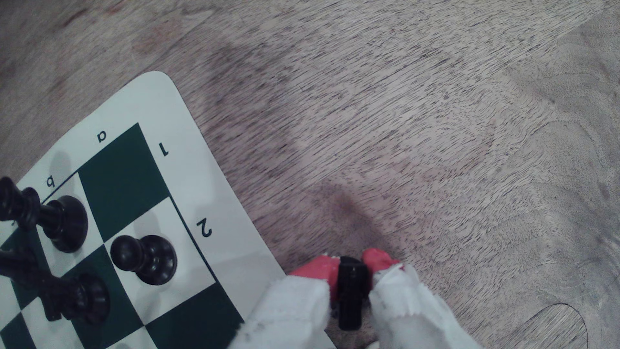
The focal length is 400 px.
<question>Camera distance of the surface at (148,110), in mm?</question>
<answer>That's 153 mm.</answer>
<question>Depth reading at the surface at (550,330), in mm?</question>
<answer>Roughly 130 mm from the viewpoint.</answer>
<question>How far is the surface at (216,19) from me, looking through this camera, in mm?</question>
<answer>167 mm, roughly.</answer>
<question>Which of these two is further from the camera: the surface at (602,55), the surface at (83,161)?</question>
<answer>The surface at (602,55) lies farther out.</answer>
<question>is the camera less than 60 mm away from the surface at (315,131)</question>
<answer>nope</answer>
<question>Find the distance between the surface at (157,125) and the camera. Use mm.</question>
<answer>The camera is 151 mm from the surface at (157,125).</answer>
